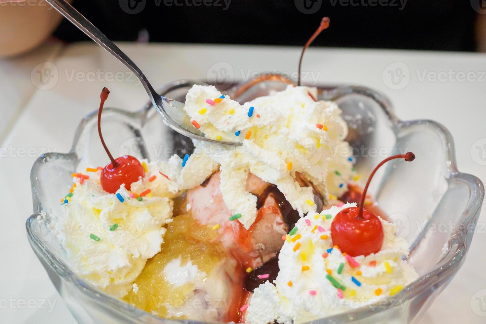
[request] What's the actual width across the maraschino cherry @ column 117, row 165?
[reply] 1.7 cm.
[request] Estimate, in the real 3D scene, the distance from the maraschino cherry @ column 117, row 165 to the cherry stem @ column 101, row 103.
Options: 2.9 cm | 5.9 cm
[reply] 2.9 cm
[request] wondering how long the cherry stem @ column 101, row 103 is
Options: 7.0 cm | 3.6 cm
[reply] 3.6 cm
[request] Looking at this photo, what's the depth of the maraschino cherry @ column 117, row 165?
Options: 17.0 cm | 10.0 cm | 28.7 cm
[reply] 28.7 cm
